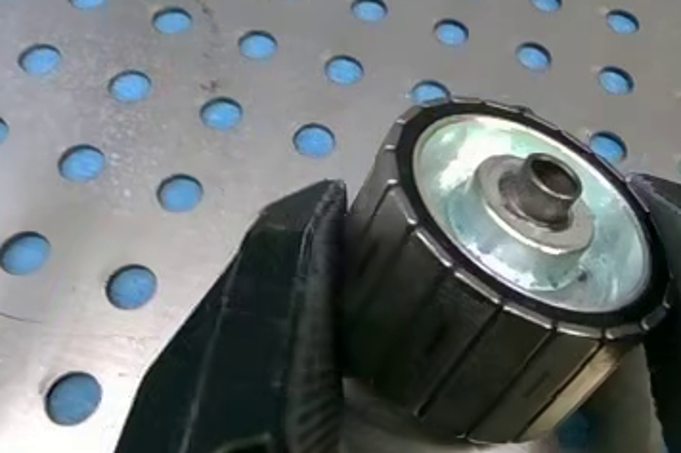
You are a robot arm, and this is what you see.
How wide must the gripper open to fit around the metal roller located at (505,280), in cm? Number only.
3.5

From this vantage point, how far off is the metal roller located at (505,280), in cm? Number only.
7.9

